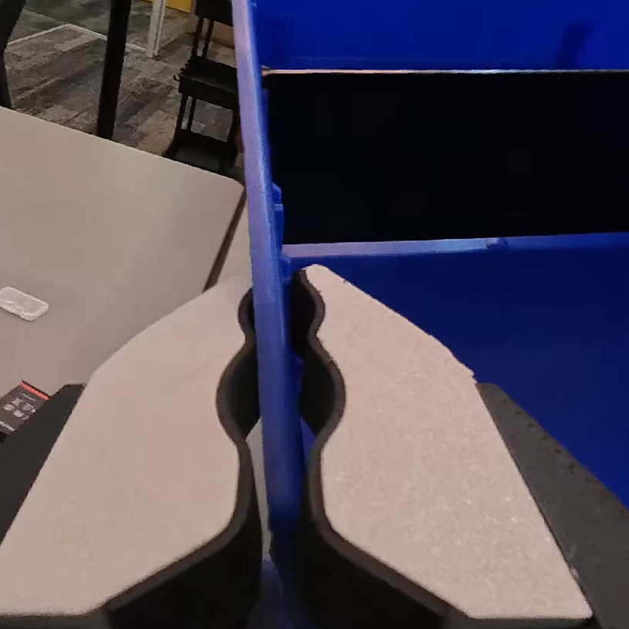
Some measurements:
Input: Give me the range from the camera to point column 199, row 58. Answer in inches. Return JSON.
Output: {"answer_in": 94.1}
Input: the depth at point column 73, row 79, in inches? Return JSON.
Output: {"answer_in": 123.4}
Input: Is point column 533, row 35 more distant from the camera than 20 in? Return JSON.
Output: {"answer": false}
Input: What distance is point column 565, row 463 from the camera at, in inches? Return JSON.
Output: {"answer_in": 3.2}
